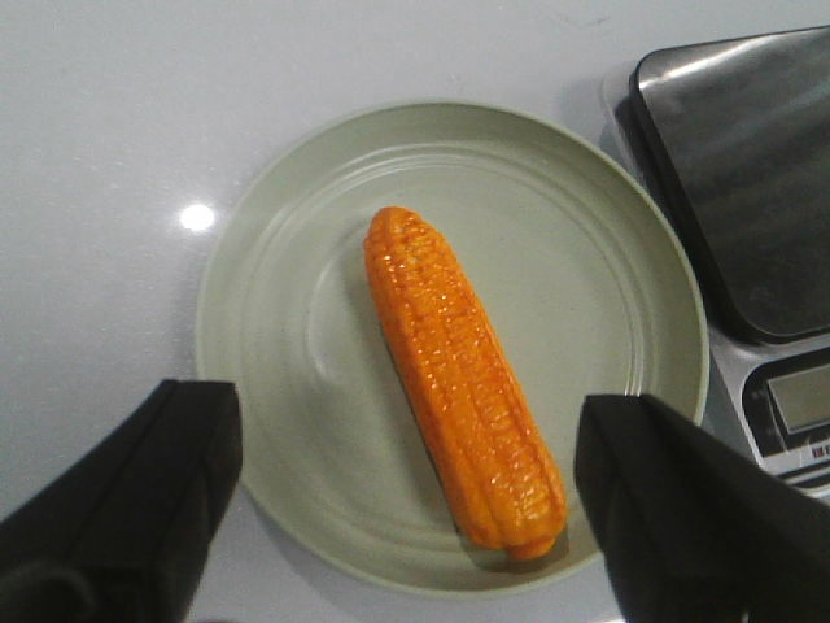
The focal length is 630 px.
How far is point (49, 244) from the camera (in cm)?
27.0
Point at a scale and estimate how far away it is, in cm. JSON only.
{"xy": [719, 129], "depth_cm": 28.0}
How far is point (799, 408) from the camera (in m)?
0.251
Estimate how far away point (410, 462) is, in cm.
24.4
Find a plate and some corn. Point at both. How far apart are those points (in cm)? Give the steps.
Plate: pixel (575, 262), depth ≈ 28.3 cm
Corn: pixel (499, 479), depth ≈ 21.0 cm
Difference in the image plane ≈ 8.5 cm
Depth difference = 28.3 - 21.0 = 7.3 cm
Total distance = √(difference in the image plane² + depth difference²) = √(8.5² + 7.3²) = 11.2 cm
